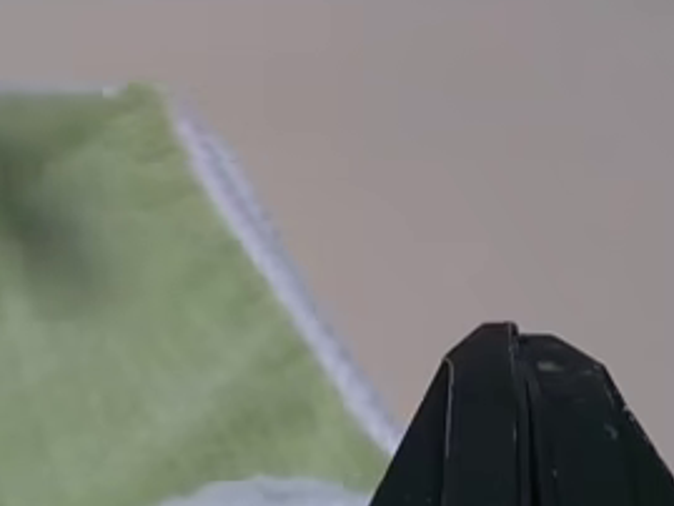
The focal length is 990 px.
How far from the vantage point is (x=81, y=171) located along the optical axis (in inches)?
14.49

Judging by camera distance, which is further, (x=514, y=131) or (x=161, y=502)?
(x=514, y=131)

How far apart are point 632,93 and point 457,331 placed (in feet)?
0.730

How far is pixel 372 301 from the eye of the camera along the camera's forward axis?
319mm

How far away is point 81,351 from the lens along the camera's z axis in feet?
0.924

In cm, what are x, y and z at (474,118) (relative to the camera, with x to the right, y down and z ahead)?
(6.2, -5.9, 43.8)

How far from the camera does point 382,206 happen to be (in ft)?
1.213

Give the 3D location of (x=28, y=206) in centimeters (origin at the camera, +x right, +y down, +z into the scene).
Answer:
(-10.4, -1.5, 34.3)

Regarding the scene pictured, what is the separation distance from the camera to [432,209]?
373mm

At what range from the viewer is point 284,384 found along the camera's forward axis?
0.893ft

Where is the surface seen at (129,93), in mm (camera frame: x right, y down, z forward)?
(-83, -64, 409)

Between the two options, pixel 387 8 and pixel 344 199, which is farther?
pixel 387 8

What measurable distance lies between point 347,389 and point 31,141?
0.178 meters

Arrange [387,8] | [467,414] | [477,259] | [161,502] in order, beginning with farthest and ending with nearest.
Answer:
[387,8], [477,259], [161,502], [467,414]

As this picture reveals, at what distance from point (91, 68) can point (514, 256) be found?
214mm

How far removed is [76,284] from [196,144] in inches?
4.01

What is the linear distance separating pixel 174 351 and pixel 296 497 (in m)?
0.065

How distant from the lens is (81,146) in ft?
1.257

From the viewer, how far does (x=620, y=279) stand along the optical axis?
0.344 meters

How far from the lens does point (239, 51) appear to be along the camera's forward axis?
47.5 centimetres

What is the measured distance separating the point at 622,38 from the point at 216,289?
328 mm

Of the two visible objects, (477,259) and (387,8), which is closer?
(477,259)

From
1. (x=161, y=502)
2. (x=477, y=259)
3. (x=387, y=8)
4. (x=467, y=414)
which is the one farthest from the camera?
(x=387, y=8)
